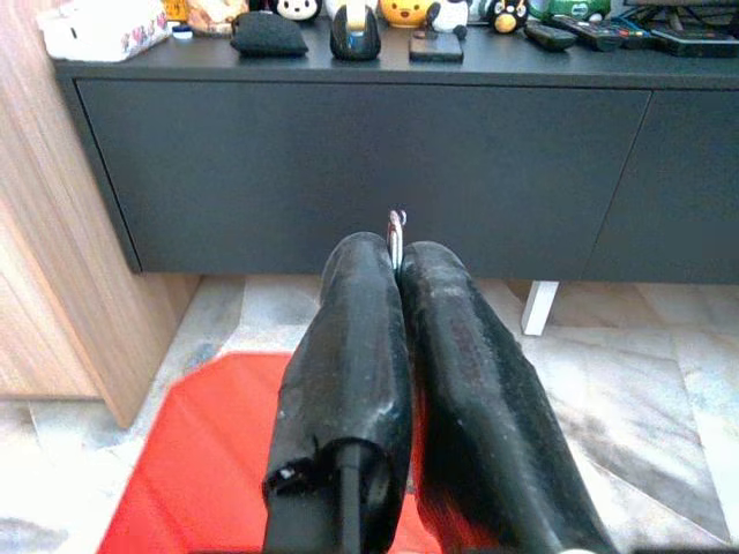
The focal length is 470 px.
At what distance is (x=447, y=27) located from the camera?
0.783 m

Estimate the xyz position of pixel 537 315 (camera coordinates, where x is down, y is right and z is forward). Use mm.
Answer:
(93, 360, 994)

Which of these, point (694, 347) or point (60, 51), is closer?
point (60, 51)

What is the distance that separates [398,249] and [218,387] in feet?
0.912

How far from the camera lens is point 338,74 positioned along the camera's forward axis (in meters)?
0.619

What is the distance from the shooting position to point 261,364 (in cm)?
34.8

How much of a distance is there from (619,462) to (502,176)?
52.7cm

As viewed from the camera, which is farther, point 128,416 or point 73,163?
point 128,416

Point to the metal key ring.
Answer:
(395, 237)

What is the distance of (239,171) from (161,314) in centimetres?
39.4

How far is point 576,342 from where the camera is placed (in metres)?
1.014

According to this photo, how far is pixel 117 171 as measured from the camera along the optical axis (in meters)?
0.704

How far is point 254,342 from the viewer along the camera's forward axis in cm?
101.1

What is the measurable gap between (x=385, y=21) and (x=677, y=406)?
35.90 inches

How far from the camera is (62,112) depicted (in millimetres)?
643

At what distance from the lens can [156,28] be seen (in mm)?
703

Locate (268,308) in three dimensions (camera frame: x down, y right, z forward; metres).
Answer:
(0.087, -0.235, 1.103)

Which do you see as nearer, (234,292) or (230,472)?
(230,472)
